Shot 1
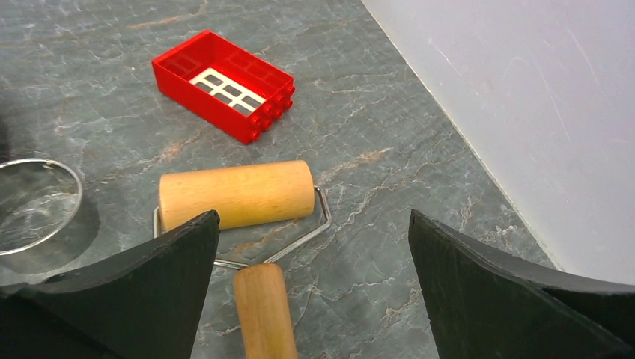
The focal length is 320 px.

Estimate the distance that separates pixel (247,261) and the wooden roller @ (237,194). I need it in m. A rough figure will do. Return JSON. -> {"value_m": 0.05}
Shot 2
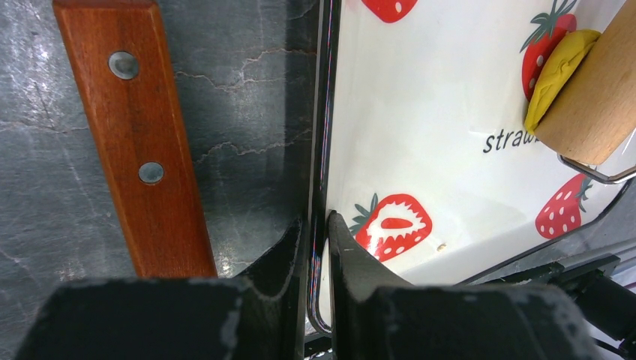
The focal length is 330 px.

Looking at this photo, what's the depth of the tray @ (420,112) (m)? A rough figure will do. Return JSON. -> {"value_m": 0.16}
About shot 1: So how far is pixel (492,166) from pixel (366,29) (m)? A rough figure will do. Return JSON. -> {"value_m": 0.22}
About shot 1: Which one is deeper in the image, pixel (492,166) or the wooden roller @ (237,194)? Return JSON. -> {"value": "pixel (492,166)"}
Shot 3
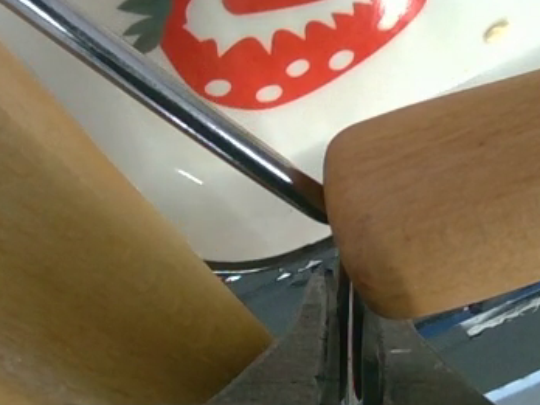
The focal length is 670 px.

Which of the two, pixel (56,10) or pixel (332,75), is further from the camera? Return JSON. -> {"value": "pixel (332,75)"}
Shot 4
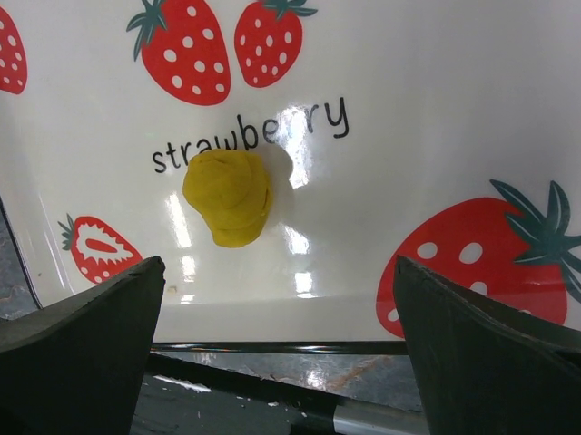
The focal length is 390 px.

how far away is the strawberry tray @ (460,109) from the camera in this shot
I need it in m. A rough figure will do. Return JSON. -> {"value_m": 0.15}
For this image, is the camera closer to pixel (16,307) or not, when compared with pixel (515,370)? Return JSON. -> {"value": false}
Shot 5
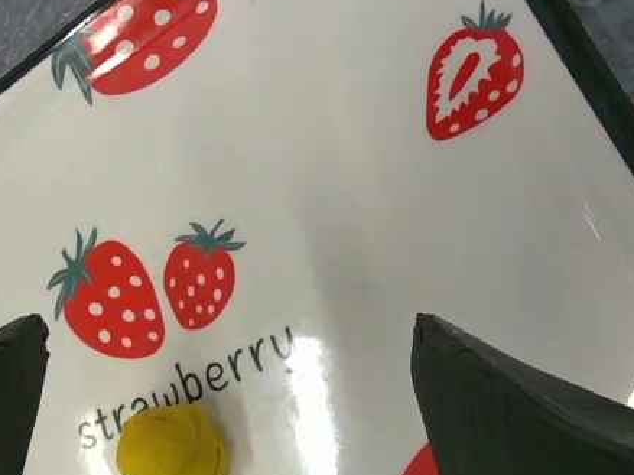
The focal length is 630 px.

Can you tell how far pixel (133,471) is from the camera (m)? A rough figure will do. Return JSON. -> {"value_m": 0.21}
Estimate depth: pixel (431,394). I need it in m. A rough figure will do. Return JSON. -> {"value_m": 0.14}
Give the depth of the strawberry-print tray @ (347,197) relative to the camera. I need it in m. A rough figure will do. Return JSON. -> {"value_m": 0.23}
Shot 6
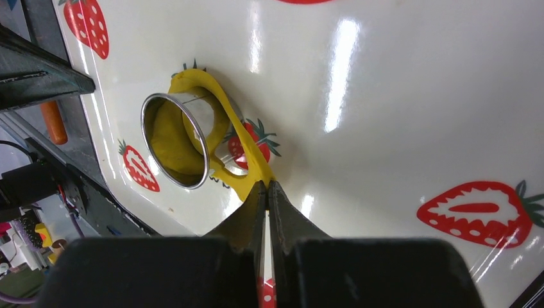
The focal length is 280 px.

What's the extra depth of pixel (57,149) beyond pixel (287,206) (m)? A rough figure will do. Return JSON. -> {"value_m": 0.35}
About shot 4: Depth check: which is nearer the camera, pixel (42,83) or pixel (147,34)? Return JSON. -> {"value": "pixel (147,34)"}
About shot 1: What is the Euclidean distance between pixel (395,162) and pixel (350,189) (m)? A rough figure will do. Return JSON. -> {"value_m": 0.05}
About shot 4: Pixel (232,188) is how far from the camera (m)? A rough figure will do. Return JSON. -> {"value_m": 0.16}
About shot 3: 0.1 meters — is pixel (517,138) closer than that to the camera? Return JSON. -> {"value": true}
